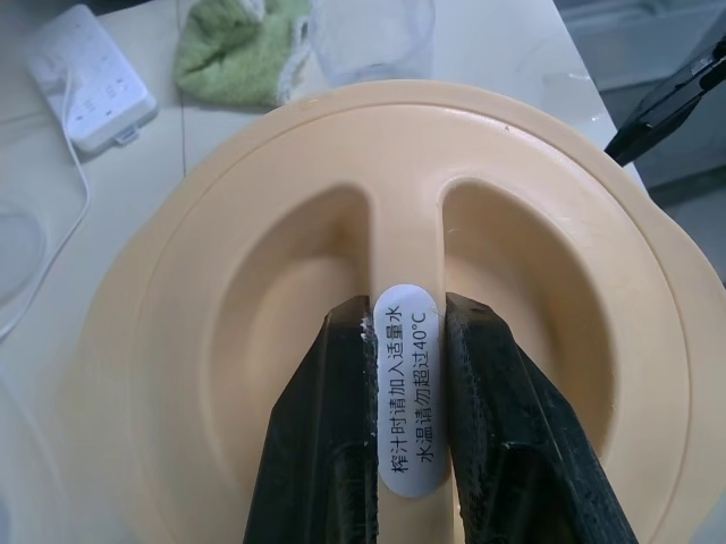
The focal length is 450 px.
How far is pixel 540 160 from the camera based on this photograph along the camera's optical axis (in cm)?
11.2

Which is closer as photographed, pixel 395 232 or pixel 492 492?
pixel 492 492

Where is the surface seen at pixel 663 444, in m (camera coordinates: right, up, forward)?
(0.063, -0.036, 0.093)

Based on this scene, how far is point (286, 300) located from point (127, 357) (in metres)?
0.040

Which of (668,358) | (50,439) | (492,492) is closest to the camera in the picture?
(492,492)

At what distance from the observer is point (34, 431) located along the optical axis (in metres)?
0.349

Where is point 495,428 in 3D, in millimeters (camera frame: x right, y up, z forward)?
(18, -22, 62)

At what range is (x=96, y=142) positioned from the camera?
0.418m

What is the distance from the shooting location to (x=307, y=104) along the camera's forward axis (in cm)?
11.7

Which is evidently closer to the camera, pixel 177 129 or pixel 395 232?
pixel 395 232

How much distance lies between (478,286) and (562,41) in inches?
15.73

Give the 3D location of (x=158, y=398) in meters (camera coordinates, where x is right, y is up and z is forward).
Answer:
(-0.045, -0.027, 0.099)

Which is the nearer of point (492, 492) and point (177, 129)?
point (492, 492)

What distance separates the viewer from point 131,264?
10.6cm

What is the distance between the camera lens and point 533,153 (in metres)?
0.113

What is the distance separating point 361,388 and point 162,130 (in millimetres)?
446

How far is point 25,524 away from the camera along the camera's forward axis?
12.83 inches

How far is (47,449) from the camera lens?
0.343m

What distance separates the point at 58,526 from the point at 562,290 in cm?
38.9

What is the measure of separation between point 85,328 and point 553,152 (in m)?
0.122

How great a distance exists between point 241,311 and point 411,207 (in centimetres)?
4.8

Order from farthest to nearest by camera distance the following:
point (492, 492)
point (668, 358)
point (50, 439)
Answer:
point (50, 439)
point (668, 358)
point (492, 492)

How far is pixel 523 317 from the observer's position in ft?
0.387
